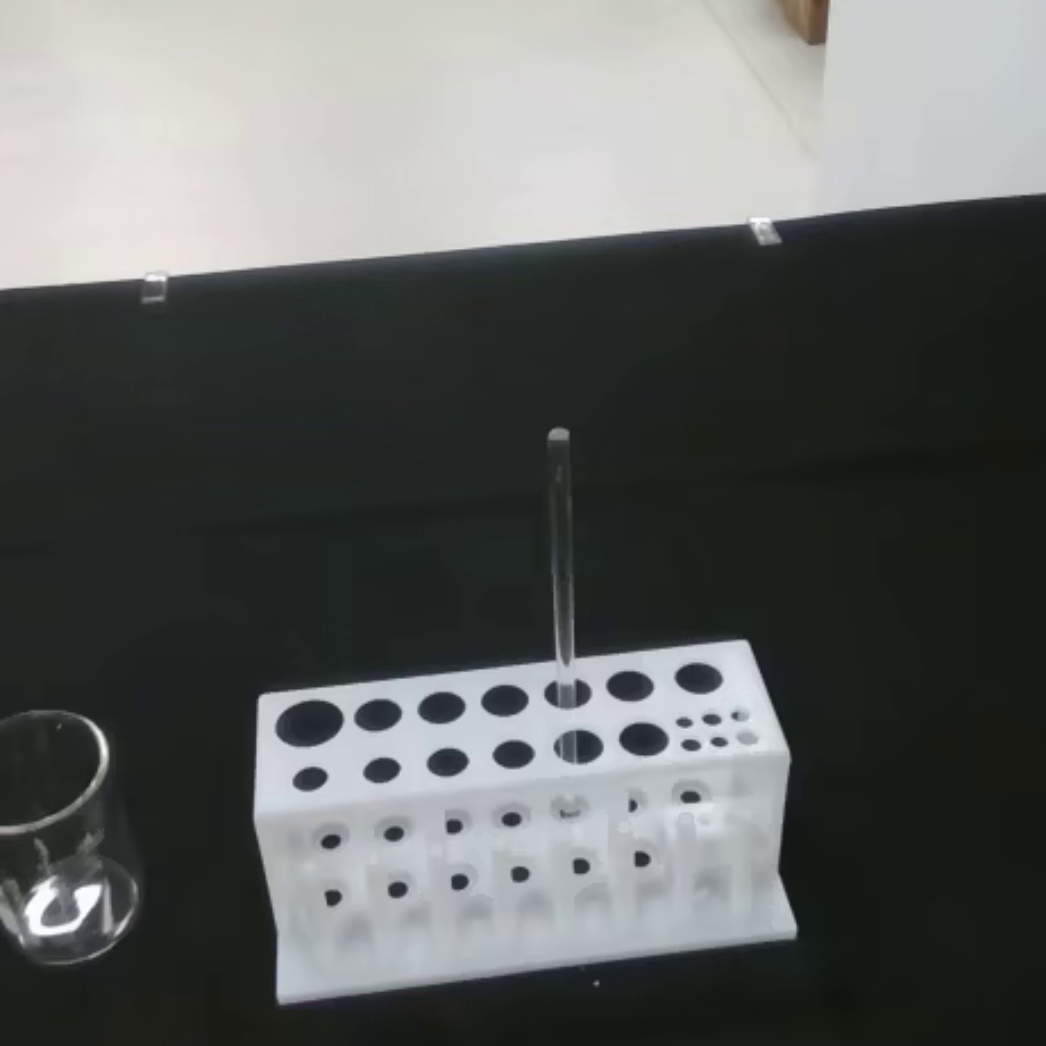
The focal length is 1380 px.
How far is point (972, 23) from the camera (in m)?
1.458
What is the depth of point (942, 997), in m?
0.595
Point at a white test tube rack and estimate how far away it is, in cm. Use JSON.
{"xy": [520, 829], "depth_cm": 61.7}
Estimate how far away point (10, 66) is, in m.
3.511
